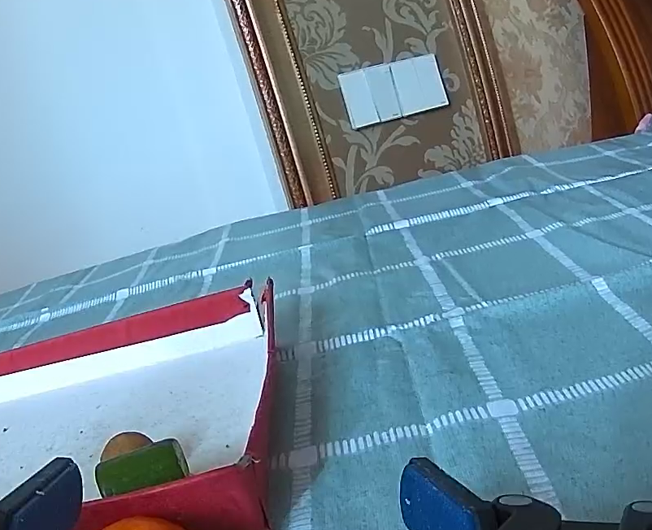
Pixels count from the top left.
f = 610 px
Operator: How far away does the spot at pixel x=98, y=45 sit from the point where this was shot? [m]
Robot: 0.877 m
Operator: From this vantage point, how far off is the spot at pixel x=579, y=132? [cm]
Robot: 112.1 cm
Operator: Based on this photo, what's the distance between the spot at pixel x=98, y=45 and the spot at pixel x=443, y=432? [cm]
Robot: 86.0 cm
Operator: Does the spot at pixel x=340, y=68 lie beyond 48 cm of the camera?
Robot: yes
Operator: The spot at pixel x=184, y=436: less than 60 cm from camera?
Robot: yes
